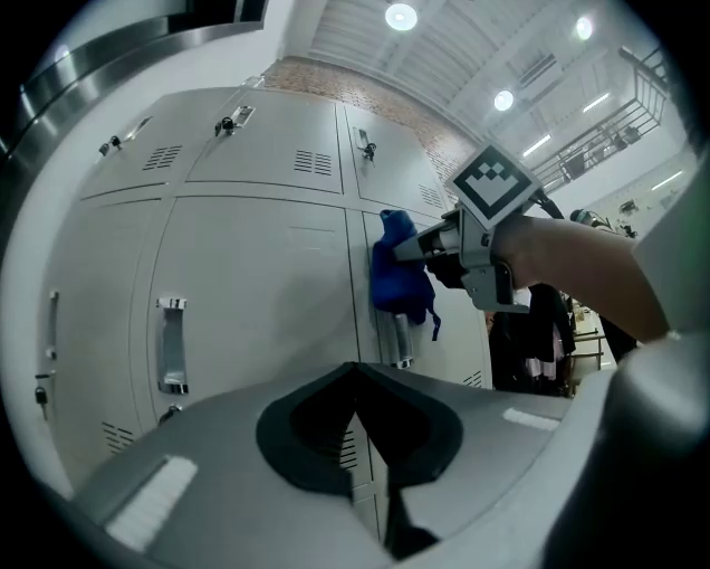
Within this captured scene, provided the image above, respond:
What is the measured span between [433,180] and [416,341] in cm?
44.6

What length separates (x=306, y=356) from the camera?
0.602 feet

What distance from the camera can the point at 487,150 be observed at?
10.2cm

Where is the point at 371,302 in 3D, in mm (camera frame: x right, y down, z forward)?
(23, 25, 234)

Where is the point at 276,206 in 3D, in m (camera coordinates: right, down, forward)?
(-0.113, -0.112, 0.217)

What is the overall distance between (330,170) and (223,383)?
35.9 centimetres

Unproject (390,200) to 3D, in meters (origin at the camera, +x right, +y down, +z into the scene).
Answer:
(0.070, -0.167, 0.311)

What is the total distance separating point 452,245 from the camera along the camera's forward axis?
16.5cm

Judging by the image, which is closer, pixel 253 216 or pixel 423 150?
pixel 253 216

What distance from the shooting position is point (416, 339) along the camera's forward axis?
0.808 feet

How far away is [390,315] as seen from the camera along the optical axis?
239 millimetres

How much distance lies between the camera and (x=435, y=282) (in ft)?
0.97

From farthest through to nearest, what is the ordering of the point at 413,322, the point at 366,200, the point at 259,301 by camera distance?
the point at 366,200, the point at 413,322, the point at 259,301

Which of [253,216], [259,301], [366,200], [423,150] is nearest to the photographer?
[259,301]

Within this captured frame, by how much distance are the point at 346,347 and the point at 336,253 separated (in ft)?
0.42

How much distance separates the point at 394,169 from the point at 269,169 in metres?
0.28

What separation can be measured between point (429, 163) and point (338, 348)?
58.4 centimetres

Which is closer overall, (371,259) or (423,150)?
(371,259)

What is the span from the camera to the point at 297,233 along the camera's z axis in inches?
8.64

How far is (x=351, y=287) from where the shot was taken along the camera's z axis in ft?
0.75

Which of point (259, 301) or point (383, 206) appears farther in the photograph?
point (383, 206)

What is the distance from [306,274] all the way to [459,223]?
0.606 feet

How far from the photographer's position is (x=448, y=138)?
2.44 metres
